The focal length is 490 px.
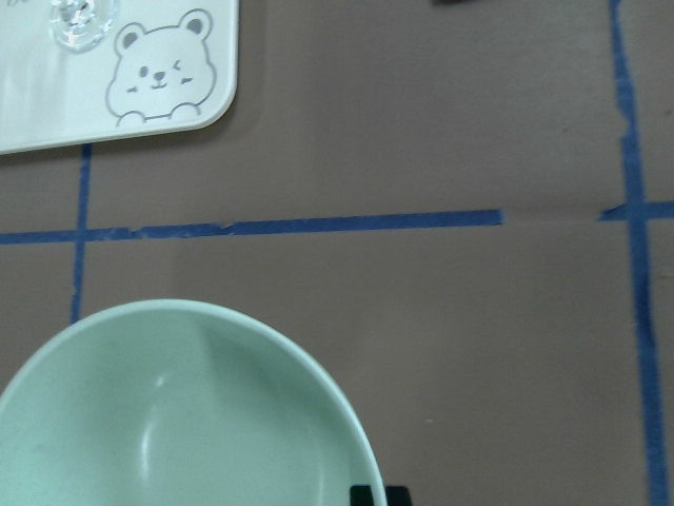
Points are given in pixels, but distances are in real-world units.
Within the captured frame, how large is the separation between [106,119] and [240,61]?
124mm

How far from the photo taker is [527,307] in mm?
290

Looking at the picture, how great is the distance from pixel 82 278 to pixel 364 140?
0.250 m

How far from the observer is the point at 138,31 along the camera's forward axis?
0.403 meters

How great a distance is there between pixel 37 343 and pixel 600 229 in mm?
423

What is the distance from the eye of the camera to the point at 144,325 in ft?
0.576

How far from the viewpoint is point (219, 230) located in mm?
359

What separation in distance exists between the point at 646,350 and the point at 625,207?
8.1 cm

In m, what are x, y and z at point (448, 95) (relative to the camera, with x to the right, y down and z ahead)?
(0.072, -0.103, 0.321)

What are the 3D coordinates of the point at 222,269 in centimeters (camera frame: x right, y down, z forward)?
(-8.4, 1.3, 35.4)

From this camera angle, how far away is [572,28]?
303 millimetres

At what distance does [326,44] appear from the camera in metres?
0.352

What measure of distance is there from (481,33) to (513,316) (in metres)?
0.185

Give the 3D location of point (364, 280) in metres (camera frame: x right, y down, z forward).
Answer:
(0.018, 0.019, 0.322)

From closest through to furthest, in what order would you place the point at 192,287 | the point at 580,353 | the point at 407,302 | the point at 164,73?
the point at 580,353
the point at 407,302
the point at 192,287
the point at 164,73

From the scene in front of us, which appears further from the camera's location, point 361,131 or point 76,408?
point 361,131

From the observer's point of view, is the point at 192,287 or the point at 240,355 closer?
the point at 240,355

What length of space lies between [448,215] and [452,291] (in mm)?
48

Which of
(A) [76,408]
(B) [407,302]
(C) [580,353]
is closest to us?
(A) [76,408]

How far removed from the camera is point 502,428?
285mm

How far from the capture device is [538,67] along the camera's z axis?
0.306 metres

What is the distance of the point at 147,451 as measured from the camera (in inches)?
7.38

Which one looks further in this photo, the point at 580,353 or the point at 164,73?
the point at 164,73
